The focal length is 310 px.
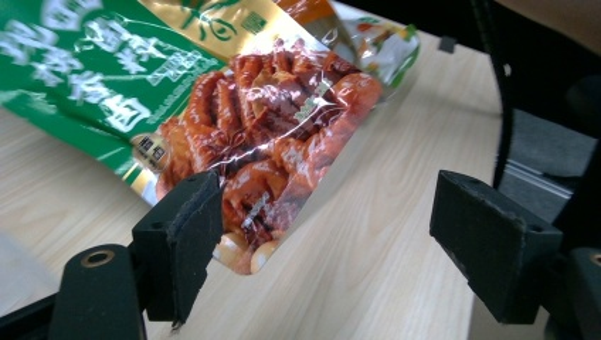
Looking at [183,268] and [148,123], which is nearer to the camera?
[183,268]

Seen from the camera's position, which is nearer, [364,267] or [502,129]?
[364,267]

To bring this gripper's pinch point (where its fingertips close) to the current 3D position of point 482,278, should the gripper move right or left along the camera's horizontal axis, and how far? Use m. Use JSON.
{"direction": "right", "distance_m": 0.037}

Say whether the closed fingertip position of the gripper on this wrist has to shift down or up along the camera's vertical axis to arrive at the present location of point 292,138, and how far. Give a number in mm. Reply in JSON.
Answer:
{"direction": "up", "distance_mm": 29}

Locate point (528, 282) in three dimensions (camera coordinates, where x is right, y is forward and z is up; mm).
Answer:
(51, 68, -25)

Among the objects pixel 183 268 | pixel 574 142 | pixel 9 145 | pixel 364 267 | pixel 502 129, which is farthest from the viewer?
pixel 574 142

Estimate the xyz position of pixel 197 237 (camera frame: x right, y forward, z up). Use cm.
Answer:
(-2.7, 8.0, -1.7)

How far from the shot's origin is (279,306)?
0.167 metres

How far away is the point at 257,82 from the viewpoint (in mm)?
224

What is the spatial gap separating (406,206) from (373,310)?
0.270 feet

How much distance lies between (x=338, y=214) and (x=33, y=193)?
0.196 meters

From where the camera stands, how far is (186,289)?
0.239 feet

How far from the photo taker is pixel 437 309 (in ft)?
0.580

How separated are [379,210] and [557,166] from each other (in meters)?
1.439

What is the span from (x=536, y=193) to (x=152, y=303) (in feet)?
4.607

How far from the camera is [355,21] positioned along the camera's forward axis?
0.305 metres

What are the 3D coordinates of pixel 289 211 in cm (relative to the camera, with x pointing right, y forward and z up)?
(-0.7, 19.8, -2.7)

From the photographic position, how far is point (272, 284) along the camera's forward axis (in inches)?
6.90

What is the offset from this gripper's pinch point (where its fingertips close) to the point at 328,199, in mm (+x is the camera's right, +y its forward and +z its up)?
(10, 106, -13)

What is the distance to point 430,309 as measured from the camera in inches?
6.94

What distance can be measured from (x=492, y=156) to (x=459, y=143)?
1.16 inches

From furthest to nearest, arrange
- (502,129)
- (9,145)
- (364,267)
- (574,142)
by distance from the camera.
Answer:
(574,142) → (502,129) → (9,145) → (364,267)

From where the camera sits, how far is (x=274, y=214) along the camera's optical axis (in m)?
0.194

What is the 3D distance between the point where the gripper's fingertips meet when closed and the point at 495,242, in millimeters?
56

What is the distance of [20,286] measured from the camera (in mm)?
157

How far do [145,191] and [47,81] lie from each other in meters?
0.093

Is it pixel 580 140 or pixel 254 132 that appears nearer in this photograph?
pixel 254 132
